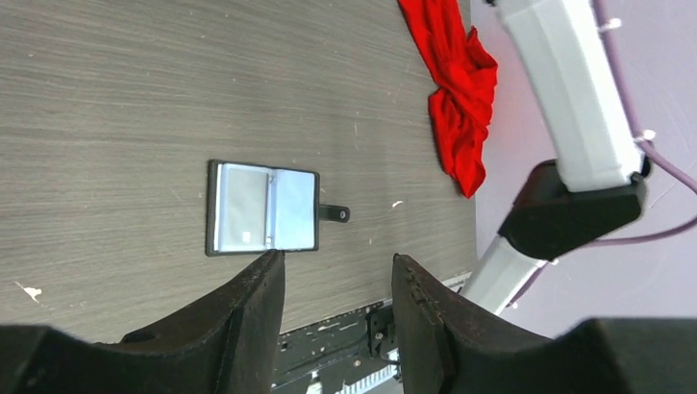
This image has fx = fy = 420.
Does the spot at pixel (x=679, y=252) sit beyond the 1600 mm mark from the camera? no
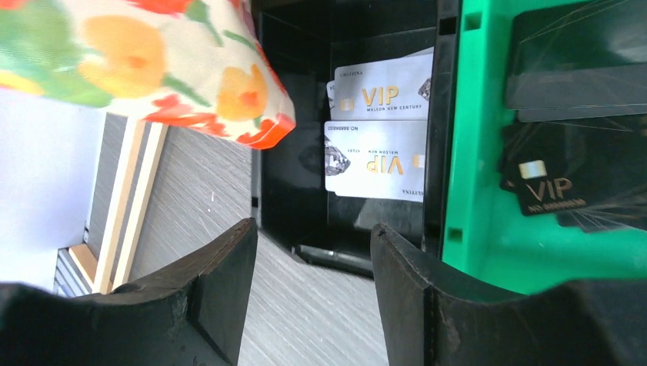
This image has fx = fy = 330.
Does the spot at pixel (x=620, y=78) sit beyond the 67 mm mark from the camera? yes
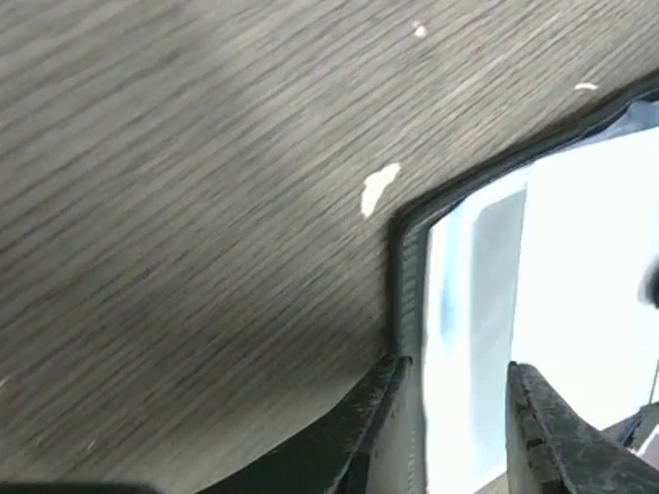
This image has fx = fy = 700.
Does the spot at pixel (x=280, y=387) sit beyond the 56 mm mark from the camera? yes
